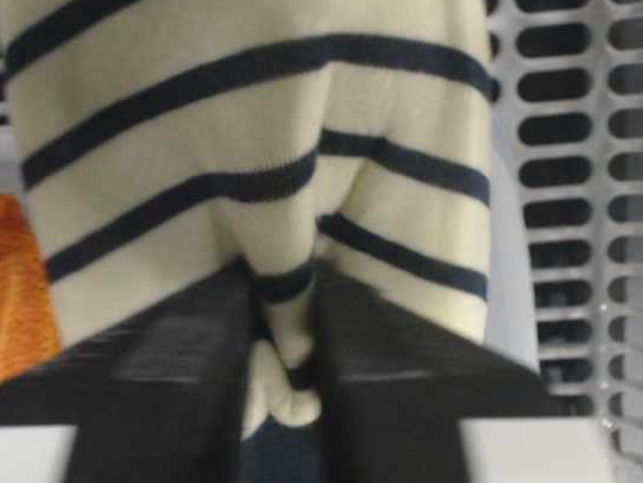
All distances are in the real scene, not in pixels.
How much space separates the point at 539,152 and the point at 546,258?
1.43 inches

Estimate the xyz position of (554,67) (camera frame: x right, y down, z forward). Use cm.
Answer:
(7.0, -5.2, 22.8)

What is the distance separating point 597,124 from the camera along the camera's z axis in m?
0.232

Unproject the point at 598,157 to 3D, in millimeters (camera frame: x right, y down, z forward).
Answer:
(85, -26, 234)

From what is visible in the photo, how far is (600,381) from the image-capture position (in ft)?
0.817

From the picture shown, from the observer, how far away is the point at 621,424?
0.248 meters

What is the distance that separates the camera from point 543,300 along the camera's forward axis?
250mm

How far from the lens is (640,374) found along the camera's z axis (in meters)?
0.252

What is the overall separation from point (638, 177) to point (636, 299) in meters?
0.040

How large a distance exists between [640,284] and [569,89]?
0.220ft

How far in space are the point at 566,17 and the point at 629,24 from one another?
0.018 metres

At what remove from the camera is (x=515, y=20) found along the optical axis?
225mm

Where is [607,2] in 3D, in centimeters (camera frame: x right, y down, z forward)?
(8.4, -7.0, 22.3)

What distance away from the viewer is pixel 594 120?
23.2cm

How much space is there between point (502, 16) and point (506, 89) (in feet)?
0.070

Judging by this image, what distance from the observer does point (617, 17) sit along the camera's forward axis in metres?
0.224

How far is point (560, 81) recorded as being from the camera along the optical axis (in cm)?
23.3
